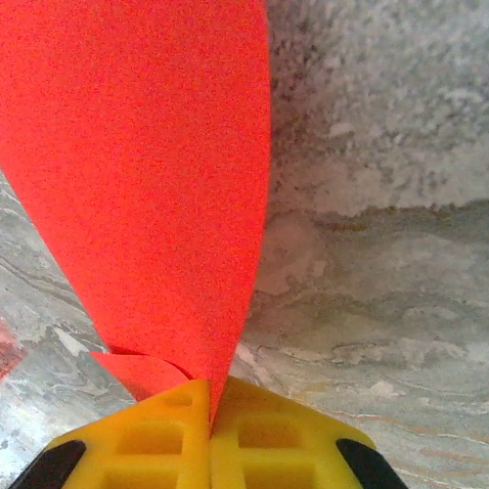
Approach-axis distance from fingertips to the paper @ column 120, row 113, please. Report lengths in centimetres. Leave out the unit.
1.0
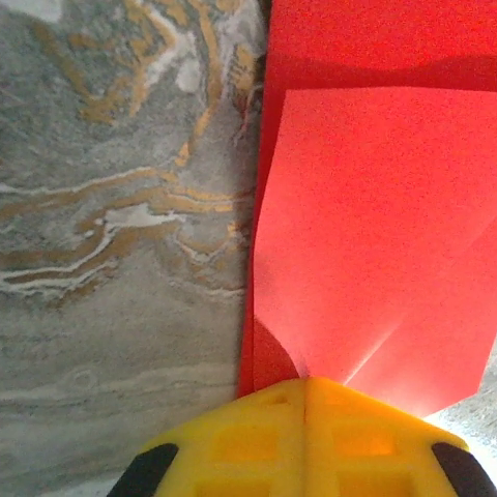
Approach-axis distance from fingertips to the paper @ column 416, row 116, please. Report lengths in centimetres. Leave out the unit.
1.8
